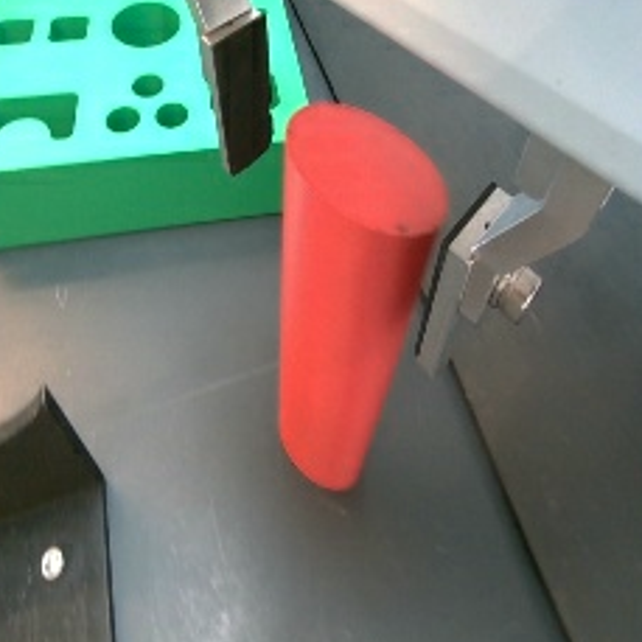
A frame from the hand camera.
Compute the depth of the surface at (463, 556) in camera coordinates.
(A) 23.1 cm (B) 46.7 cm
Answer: A
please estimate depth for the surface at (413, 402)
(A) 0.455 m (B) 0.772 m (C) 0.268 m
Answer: C
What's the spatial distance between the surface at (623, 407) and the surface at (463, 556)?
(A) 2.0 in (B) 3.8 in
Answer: B
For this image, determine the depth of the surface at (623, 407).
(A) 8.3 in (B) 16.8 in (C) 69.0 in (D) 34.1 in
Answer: A
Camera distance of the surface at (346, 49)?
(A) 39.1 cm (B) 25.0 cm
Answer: A
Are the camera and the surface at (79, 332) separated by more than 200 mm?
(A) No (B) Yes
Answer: B
